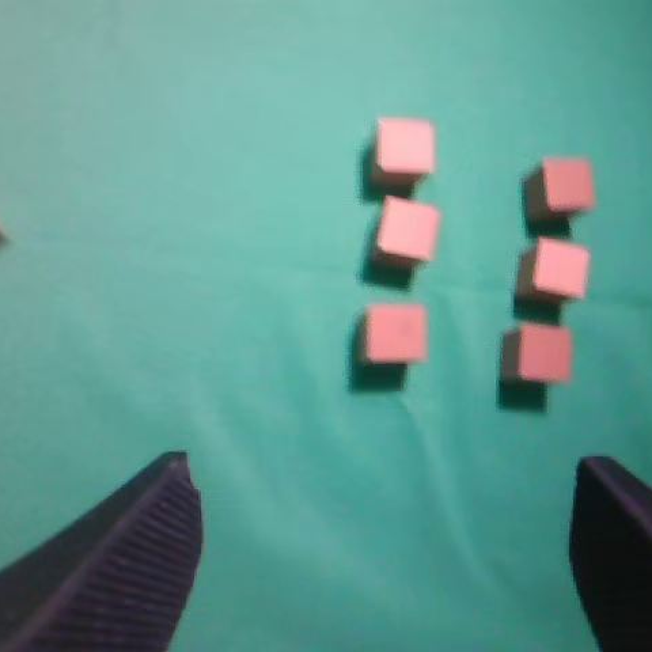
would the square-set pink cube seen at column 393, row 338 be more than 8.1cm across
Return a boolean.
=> false
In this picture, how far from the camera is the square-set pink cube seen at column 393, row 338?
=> Depth: 34.3cm.
